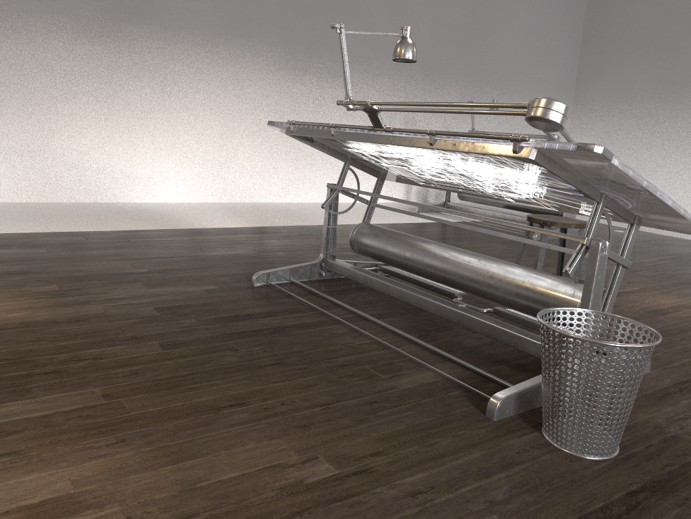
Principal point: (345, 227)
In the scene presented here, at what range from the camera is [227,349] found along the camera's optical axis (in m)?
2.36

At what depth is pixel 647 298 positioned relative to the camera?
3.84 m

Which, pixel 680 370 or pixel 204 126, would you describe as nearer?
pixel 680 370

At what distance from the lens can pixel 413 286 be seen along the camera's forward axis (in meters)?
3.62

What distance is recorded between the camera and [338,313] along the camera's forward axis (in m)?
2.95

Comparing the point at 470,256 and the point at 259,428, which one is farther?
the point at 470,256

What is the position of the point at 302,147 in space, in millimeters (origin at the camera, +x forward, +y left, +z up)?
(7198, 516, 969)

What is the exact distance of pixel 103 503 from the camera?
1.37 meters

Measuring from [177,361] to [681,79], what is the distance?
8.87 m

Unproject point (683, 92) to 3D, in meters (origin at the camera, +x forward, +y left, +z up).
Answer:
(8.64, -4.88, 1.96)

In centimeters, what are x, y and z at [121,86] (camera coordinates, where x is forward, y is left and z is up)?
(589, 220, 139)

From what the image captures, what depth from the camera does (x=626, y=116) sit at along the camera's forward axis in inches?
367

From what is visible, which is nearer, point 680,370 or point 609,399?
point 609,399

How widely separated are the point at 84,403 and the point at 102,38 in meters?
4.77

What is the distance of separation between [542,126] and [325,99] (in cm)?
570

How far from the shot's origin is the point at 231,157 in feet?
21.9

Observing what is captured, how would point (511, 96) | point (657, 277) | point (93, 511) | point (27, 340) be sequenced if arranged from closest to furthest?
point (93, 511), point (27, 340), point (657, 277), point (511, 96)

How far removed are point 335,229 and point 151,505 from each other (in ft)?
7.62

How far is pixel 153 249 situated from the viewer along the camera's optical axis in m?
4.05

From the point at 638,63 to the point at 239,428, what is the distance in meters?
9.36

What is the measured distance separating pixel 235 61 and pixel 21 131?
2.25m

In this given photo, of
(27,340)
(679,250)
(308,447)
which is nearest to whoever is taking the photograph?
(308,447)

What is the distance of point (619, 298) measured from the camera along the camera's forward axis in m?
3.77
